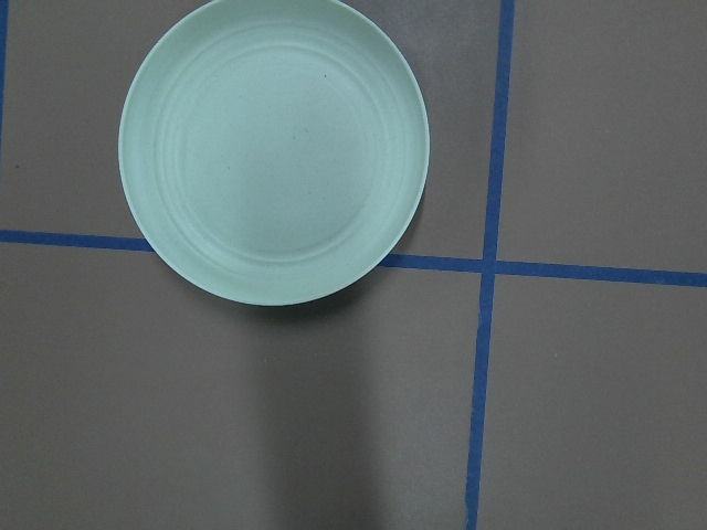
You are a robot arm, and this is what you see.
> camera to pixel (546, 194) distance pls
It's about 380 mm away.
> camera to pixel (199, 126) distance pls
It's about 396 mm away.
> camera to pixel (505, 290) distance pls
It's about 385 mm away.
> camera to pixel (127, 455) distance pls
It's about 417 mm away.
> camera to pixel (295, 86) distance pls
It's about 390 mm away.
> camera to pixel (449, 250) distance pls
It's about 388 mm away.
> Kindly provide the distance between pixel (199, 126) and pixel (116, 335).
approx 181 mm
> what is distance between pixel (546, 194) and pixel (127, 455)
Just about 391 mm.
